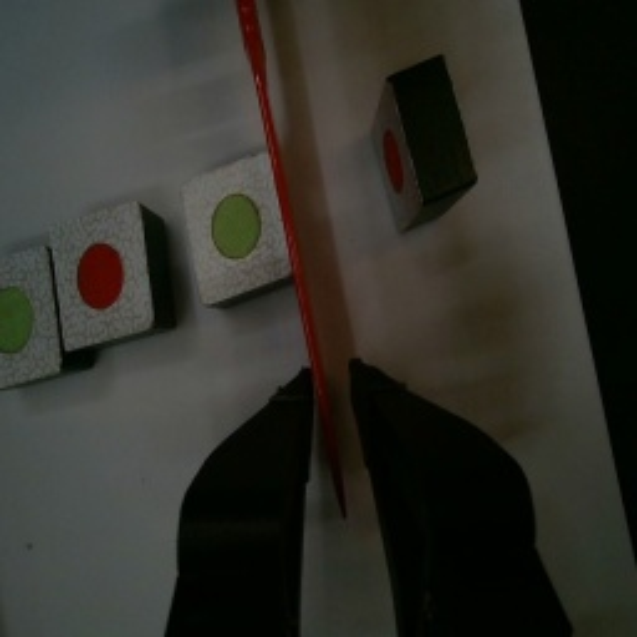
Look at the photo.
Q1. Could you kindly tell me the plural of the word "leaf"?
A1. It's "leaves".

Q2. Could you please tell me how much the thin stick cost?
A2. I'm afraid I can't tell its price from a photo.

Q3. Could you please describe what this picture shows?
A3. A dark two-fingered gripper is over a long, thin red stick on a pale surface, with four dark-sided blocks nearby that look like toy sushi rolls with red or green centres.

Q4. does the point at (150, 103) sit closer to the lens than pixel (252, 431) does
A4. No

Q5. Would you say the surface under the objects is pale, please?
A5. Yes, the surface is a pale, whitish colour.

